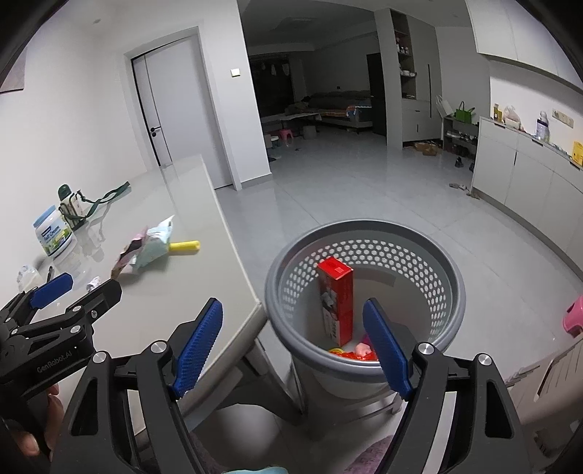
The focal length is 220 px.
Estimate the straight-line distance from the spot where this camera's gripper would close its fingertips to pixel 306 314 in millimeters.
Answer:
280

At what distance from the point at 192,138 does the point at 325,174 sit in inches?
62.57

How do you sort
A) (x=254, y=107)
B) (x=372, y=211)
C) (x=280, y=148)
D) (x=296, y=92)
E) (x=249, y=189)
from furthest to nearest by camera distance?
1. (x=296, y=92)
2. (x=280, y=148)
3. (x=249, y=189)
4. (x=254, y=107)
5. (x=372, y=211)

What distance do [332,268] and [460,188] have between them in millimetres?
2386

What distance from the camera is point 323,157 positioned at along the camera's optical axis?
9.525 feet

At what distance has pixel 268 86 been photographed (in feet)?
17.893

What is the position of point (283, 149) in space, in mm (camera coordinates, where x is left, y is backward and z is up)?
(147, -3537, 1678)

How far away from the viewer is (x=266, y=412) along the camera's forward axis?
70.8cm

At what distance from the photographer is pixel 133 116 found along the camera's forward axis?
5.001ft

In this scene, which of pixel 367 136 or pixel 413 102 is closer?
pixel 413 102

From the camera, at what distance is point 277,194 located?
2186 mm

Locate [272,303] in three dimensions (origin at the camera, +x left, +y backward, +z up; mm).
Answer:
(23, -252, -63)

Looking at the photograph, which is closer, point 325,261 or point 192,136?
point 325,261

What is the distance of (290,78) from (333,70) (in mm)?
1825

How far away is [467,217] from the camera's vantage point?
4.782 feet

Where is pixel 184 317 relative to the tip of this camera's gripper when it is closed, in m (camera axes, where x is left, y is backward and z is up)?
(0.126, -0.102, -0.043)

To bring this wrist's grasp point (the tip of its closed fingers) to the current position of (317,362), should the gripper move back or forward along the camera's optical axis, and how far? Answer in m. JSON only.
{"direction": "forward", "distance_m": 0.063}

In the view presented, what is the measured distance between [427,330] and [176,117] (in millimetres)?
2738

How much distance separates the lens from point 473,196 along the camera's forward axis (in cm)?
169.2

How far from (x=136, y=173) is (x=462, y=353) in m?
2.839

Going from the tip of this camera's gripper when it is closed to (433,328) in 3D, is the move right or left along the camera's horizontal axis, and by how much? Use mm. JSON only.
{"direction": "right", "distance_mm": 200}

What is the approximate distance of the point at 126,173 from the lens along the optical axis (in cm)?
162.4

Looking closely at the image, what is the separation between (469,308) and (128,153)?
290.8 cm

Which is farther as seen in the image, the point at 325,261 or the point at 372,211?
the point at 372,211

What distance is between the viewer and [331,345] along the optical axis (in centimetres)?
45.7

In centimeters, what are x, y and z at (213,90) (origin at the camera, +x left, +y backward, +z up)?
(78.1, -171.8, 157.2)

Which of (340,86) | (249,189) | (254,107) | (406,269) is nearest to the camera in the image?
(406,269)
